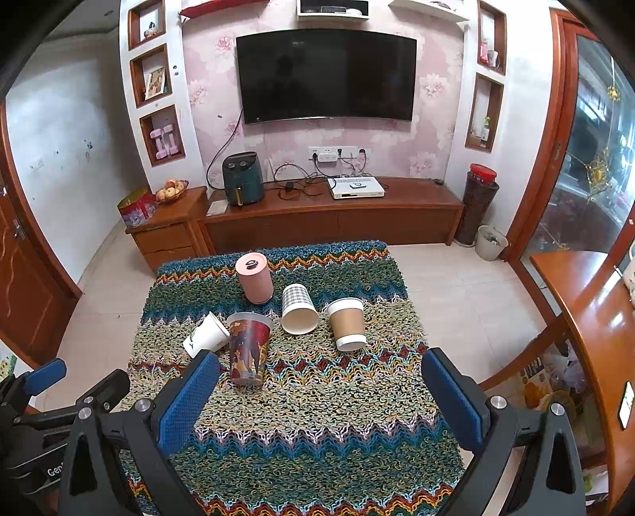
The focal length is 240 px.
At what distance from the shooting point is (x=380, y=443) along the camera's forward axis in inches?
12.92

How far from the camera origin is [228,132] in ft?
4.268

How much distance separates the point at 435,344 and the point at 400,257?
0.670 metres

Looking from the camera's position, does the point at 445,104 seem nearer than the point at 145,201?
No

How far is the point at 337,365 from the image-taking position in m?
0.430

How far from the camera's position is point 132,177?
6.957ft

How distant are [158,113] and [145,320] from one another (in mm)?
1437

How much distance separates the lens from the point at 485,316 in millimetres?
1249

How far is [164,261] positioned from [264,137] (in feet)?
3.446

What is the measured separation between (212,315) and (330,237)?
119.9 centimetres

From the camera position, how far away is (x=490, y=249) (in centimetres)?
148.7

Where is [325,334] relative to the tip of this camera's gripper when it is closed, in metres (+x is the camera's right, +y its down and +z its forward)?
(0.007, 0.070, 0.346)

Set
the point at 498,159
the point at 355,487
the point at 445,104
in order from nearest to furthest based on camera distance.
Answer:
the point at 355,487, the point at 445,104, the point at 498,159

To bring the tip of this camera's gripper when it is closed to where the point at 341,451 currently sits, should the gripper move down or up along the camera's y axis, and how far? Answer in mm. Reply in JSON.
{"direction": "down", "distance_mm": 239}

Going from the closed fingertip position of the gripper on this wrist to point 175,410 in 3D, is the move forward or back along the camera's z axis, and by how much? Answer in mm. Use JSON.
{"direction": "back", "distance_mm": 63}

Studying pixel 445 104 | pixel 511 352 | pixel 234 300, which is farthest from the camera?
pixel 445 104

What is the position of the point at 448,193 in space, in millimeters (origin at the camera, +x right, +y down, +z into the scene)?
(925, -636, 1539)

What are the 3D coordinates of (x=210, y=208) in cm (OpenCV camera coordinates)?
(-71.8, -46.0, 142.0)

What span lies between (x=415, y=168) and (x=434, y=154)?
0.191 metres

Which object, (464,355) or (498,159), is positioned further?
(498,159)

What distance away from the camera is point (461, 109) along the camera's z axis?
1.191 metres

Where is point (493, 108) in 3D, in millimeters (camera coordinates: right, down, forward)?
(1277, -1275, 1139)

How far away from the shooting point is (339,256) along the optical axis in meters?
0.629

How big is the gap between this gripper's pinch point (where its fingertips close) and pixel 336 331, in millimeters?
309

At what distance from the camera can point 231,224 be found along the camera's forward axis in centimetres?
140.1

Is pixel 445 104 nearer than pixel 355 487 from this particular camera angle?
No
